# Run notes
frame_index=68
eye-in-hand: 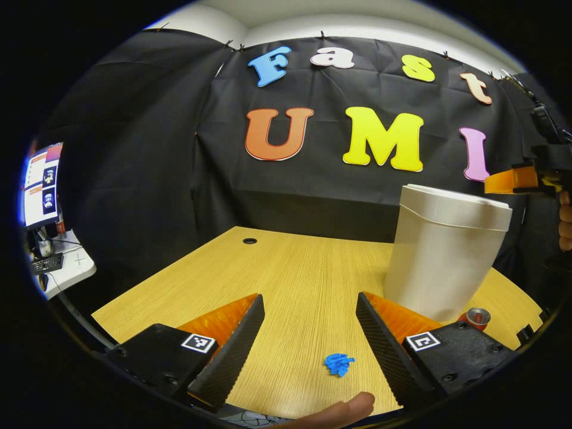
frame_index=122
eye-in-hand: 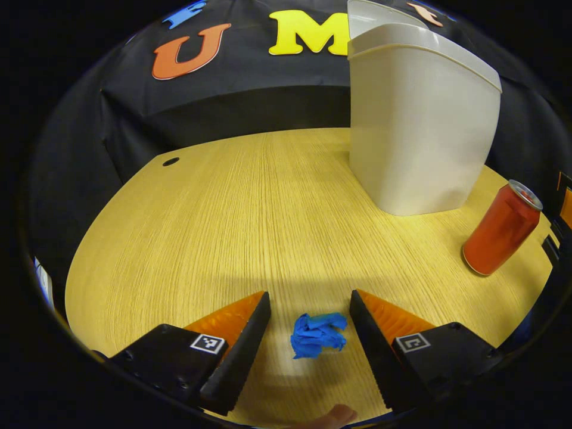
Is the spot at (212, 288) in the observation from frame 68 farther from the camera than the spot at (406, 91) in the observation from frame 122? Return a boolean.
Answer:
True
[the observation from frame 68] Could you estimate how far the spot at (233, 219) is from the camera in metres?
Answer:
About 0.821 metres.
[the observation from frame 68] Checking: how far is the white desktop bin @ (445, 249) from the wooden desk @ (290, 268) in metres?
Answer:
About 0.360 metres.
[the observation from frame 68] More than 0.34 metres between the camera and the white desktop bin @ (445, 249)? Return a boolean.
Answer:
False
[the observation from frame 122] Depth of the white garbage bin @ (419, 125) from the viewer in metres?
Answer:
About 0.126 metres.
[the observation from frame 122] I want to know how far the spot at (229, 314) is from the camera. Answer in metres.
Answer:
About 0.106 metres.
